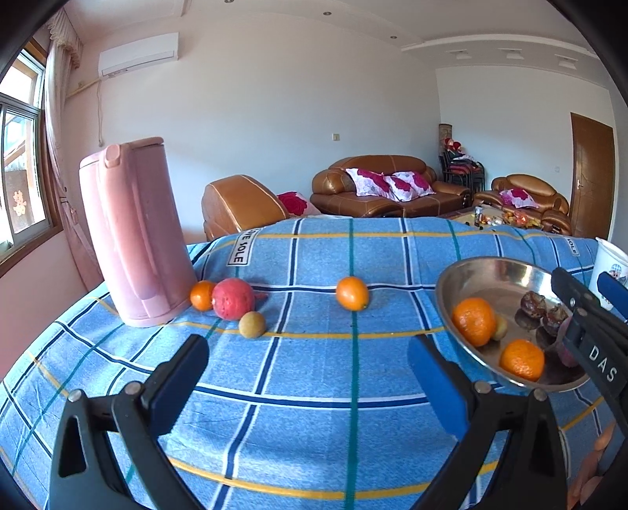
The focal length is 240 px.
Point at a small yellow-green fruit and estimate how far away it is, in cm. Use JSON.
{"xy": [252, 323], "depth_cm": 23.0}
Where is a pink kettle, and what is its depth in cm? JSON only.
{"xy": [133, 231], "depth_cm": 17.0}
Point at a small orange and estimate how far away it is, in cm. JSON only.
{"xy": [201, 295], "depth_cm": 27.5}
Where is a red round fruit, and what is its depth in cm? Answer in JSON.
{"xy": [233, 298], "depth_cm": 24.9}
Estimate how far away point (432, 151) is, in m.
3.44
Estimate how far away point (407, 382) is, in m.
0.17
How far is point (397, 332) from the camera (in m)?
0.23
